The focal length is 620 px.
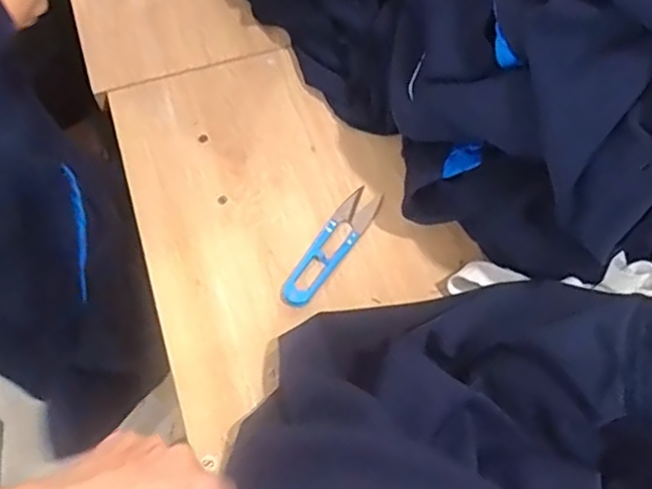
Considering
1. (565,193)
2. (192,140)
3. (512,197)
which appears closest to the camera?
(565,193)

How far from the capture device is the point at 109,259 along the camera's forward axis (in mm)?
574

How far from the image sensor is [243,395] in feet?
1.47

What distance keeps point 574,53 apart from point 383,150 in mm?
213

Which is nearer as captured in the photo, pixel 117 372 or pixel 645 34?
pixel 645 34

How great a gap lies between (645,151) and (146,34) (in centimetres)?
46.3

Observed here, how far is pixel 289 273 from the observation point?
0.49 meters

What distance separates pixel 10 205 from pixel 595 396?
1.327 ft

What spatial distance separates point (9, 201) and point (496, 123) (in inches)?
12.91

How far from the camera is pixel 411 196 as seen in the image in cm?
47.4

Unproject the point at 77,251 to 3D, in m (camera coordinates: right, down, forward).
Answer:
(-0.214, 0.006, 0.540)

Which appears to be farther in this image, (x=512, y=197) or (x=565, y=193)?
(x=512, y=197)

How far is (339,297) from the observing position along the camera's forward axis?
480 millimetres

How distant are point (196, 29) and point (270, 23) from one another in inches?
2.82

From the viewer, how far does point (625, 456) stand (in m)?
0.39

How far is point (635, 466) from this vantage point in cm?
38.5

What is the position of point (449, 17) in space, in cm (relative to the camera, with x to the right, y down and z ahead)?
(8.5, -15.6, 42.8)

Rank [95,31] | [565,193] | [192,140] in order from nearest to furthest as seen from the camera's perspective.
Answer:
1. [565,193]
2. [192,140]
3. [95,31]

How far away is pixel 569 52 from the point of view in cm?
35.6

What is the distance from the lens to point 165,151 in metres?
0.54

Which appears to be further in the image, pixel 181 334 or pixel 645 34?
pixel 181 334

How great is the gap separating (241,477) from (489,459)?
15.6 centimetres

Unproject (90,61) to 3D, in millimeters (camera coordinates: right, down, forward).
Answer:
(-219, -170, 584)
